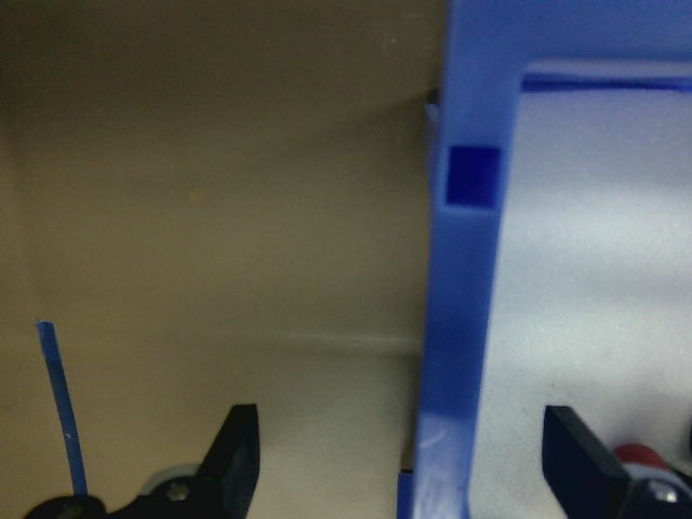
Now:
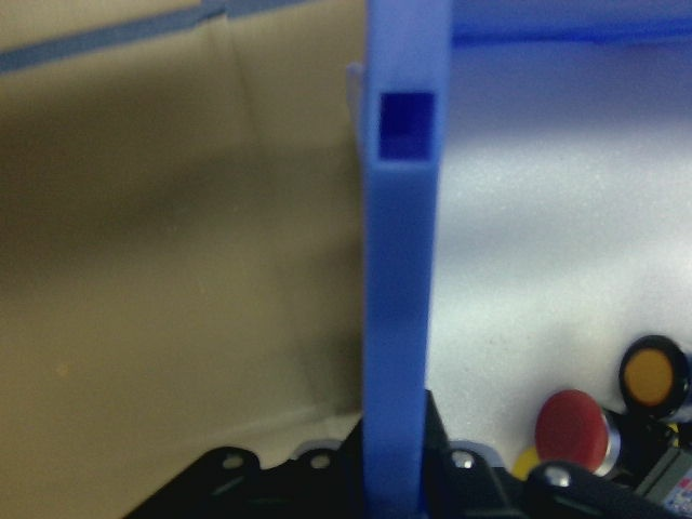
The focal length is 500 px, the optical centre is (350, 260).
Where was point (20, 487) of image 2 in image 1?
[109, 311]
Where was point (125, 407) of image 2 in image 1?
[258, 250]
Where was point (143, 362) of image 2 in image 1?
[297, 197]
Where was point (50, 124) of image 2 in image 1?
out of view
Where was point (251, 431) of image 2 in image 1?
[401, 335]
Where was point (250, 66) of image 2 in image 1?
out of view
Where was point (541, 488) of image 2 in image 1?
on the gripper
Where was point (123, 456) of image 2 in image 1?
[236, 314]
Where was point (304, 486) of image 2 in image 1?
on the gripper
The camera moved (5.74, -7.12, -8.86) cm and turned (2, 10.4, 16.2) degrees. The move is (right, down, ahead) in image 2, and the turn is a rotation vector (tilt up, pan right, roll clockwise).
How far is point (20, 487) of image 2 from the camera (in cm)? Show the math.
Same point in image 1: (109, 311)
Lens distortion: small
Corrected for the turn = (109, 311) rotated by (-2, -10.4, -16.2) degrees = (15, 422)
Shift in y = 422 - 487 = -65 px
Pixels from centre = 422 - 260 = 162 px
Depth = (focal length * move down - pixels from centre * move ahead) / shift = (500 * (-7.12) - 162 * (-8.86)) / (-65) = (-3560 - (-1435.32)) / (-65) = -2124.68 / (-65) = 32.7 cm
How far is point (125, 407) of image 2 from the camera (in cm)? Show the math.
Same point in image 1: (258, 250)
Lens distortion: small
Corrected for the turn = (258, 250) rotated by (-2, -10.4, -16.2) degrees = (164, 308)
Shift in y = 308 - 407 = -99 px
Pixels from centre = 308 - 260 = 48 px
Depth = (focal length * move down - pixels from centre * move ahead) / shift = (500 * (-7.12) - 48 * (-8.86)) / (-99) = (-3560 - (-425.28)) / (-99) = -3134.72 / (-99) = 31.7 cm
